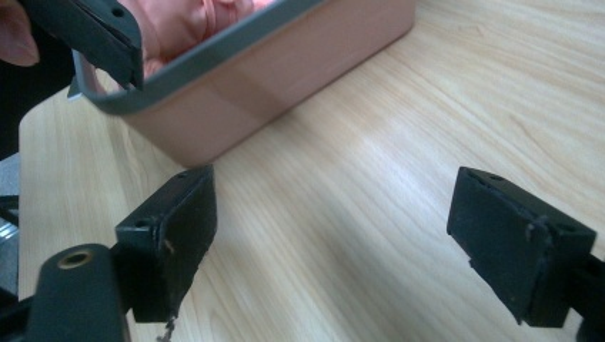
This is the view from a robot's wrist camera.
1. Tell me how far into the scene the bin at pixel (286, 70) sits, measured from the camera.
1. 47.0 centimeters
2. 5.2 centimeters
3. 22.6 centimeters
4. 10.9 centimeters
3. 22.6 centimeters
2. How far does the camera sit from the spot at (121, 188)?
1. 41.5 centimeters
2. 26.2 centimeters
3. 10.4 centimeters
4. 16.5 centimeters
2. 26.2 centimeters
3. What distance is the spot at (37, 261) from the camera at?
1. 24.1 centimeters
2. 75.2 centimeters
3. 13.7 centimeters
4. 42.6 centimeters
1. 24.1 centimeters
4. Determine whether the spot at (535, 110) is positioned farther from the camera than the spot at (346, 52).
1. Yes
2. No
2. No
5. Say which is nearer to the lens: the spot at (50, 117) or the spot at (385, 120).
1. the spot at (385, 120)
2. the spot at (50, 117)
1. the spot at (385, 120)
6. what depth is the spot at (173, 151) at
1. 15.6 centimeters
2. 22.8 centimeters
2. 22.8 centimeters
